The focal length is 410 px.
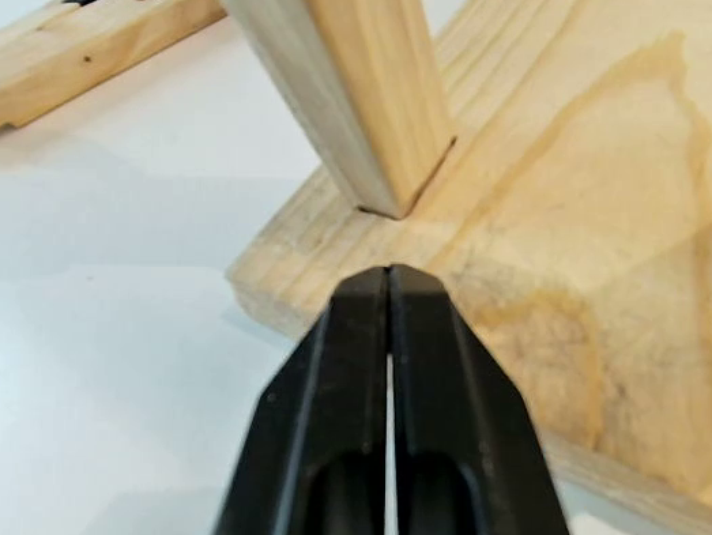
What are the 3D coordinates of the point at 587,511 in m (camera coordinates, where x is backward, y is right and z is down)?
(-0.092, 0.052, 0.055)

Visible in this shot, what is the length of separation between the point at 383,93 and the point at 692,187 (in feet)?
0.28

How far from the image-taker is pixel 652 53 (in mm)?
140

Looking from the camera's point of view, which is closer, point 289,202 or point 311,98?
point 311,98

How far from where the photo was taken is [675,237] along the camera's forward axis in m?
0.10

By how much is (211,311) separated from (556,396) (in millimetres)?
104

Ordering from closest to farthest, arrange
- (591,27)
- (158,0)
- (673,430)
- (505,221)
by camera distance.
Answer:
(673,430)
(505,221)
(591,27)
(158,0)

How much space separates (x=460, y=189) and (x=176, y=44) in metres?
0.21

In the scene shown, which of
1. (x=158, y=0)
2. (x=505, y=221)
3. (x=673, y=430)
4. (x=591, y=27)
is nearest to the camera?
(x=673, y=430)

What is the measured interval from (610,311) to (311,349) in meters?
0.07

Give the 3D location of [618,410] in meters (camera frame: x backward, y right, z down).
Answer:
(-0.084, 0.055, 0.030)

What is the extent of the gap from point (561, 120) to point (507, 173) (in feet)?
0.10

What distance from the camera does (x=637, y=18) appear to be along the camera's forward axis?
0.499ft

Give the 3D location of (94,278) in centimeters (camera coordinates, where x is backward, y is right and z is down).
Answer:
(-15.1, -9.2, 0.4)

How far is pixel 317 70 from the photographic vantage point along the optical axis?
8.6 cm

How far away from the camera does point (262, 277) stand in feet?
0.39

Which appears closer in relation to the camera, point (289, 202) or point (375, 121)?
point (375, 121)

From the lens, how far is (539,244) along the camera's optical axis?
10.6cm

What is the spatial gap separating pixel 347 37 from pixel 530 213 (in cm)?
6.5

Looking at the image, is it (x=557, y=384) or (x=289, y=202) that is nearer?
(x=557, y=384)

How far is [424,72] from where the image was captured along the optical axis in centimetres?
10.7

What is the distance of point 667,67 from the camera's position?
0.14 metres

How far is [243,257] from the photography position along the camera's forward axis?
12.4 cm
